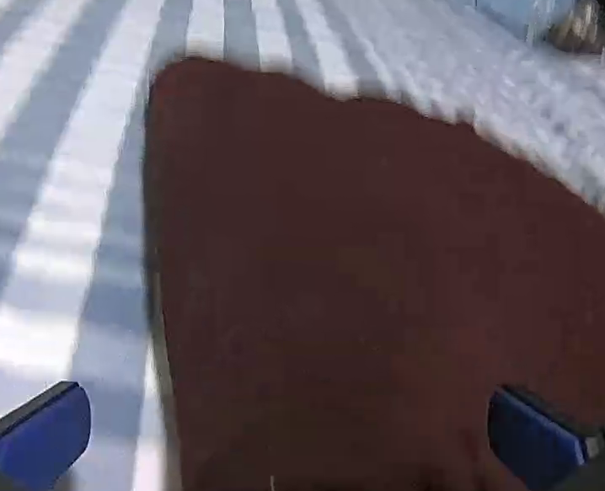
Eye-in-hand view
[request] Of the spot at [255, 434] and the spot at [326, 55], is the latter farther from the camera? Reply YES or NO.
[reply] YES
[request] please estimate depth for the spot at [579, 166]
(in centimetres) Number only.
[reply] 60.1
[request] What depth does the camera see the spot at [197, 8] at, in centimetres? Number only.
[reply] 57.3
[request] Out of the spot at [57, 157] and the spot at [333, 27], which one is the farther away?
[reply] spot at [333, 27]
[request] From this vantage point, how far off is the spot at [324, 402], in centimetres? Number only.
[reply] 20.6
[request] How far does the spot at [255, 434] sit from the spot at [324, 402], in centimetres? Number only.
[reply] 2.8
